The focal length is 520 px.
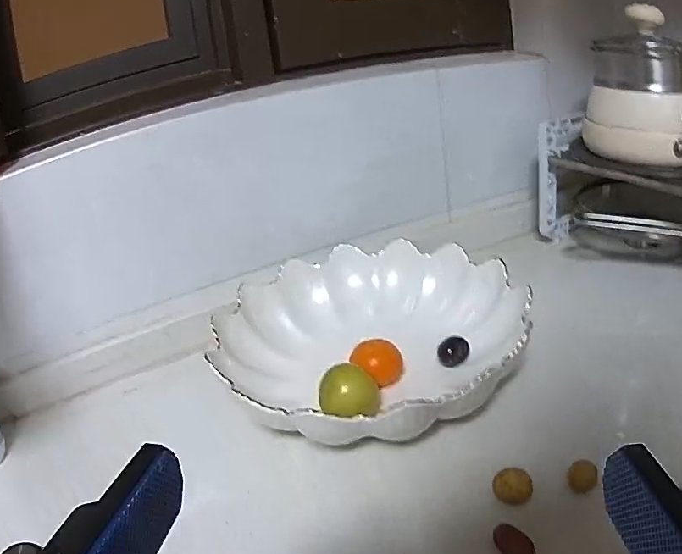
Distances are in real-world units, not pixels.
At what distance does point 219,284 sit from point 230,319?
3.73 inches

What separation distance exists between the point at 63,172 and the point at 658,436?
577mm

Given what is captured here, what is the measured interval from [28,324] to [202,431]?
0.234 m

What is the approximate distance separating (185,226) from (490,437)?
36.3 centimetres

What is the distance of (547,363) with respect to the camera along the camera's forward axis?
1.454 ft

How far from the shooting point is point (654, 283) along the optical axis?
53.4cm

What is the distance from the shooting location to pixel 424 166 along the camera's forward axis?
2.039 ft

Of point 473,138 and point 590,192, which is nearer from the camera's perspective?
point 473,138

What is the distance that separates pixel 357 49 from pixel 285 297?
0.317 metres

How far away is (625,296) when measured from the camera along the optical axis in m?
0.519

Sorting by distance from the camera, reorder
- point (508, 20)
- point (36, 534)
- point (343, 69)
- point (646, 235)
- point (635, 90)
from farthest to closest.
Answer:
point (508, 20)
point (343, 69)
point (646, 235)
point (635, 90)
point (36, 534)

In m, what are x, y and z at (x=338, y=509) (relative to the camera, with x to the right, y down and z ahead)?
(-0.004, 0.162, 0.339)

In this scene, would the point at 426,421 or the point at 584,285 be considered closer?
the point at 426,421

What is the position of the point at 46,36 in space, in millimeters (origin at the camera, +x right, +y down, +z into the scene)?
(-370, -296, 520)

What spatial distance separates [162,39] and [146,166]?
0.208 meters

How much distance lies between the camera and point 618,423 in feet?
1.163

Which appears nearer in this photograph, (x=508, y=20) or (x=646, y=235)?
(x=646, y=235)

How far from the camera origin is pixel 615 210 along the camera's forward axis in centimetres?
68.1

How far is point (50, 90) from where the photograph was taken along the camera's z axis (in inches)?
21.27

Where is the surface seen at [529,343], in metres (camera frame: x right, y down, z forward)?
(0.181, 0.063, 0.474)

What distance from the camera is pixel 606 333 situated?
464 millimetres

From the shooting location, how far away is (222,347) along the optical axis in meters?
0.450

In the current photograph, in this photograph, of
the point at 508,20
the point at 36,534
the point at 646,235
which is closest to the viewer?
the point at 36,534
